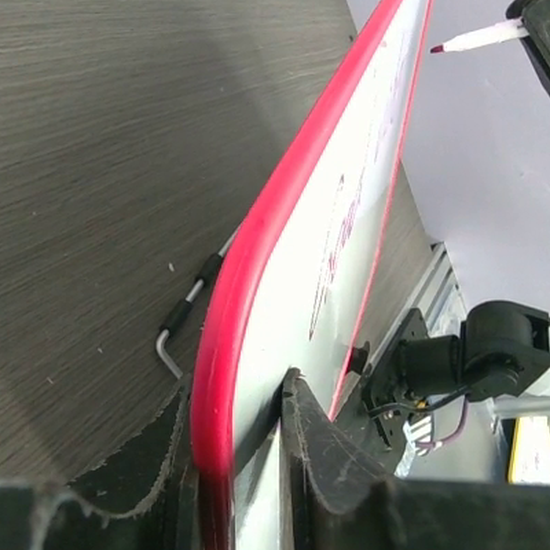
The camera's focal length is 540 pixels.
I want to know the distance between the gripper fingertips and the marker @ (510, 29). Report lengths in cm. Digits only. 25.6
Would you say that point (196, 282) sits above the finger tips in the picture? yes
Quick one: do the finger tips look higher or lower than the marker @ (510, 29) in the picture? lower
